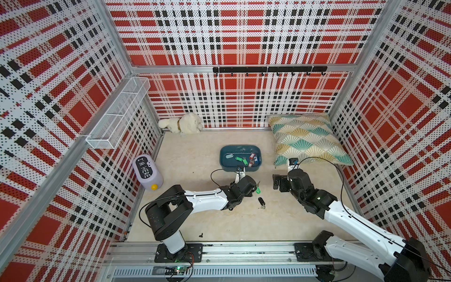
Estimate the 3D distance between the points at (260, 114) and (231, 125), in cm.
22.5
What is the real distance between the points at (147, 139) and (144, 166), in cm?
26.0
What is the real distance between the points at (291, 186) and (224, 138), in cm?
65.2
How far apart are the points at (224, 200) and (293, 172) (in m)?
0.269
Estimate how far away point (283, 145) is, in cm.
97.8
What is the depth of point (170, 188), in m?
0.493
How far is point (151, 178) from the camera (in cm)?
88.1
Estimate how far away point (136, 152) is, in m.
0.983
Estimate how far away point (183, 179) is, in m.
0.988
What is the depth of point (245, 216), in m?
0.855
